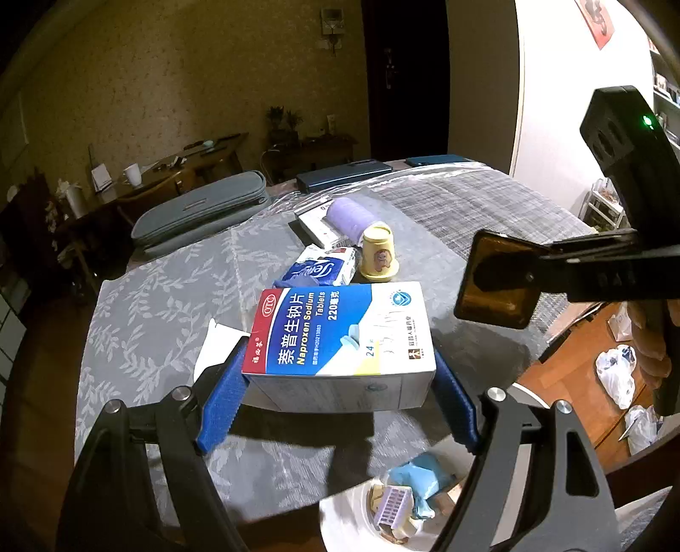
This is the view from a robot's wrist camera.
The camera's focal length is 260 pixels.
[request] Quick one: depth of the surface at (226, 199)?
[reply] 31.8 cm
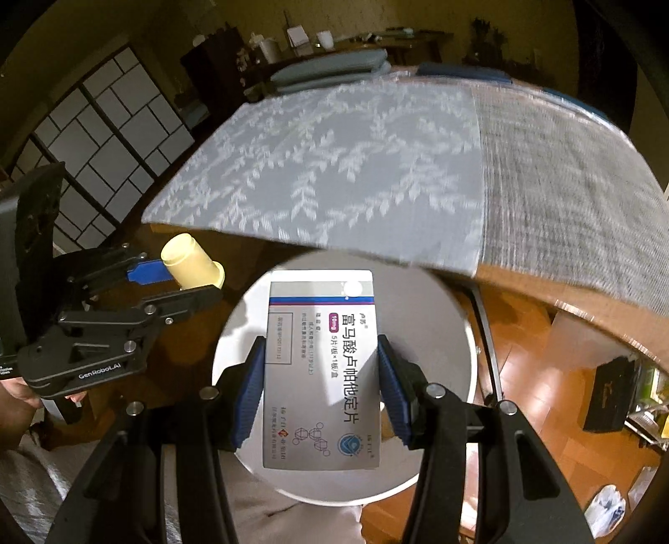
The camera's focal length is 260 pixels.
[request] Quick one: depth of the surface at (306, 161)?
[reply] 23.4 cm
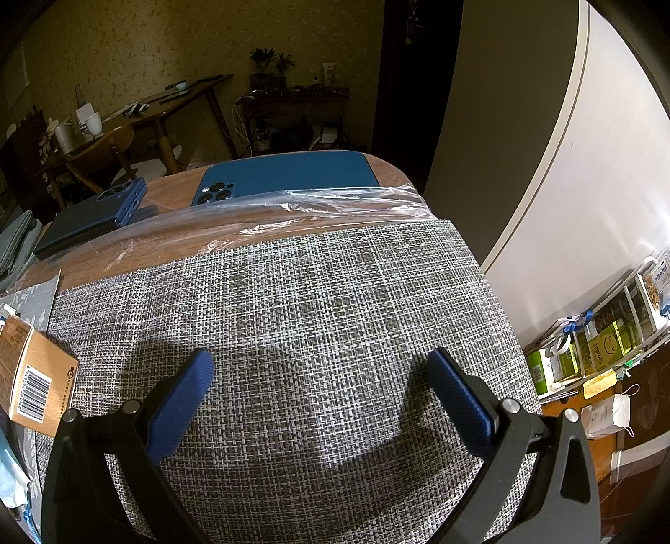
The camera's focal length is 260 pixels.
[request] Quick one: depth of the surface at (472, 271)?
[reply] 13.6 cm
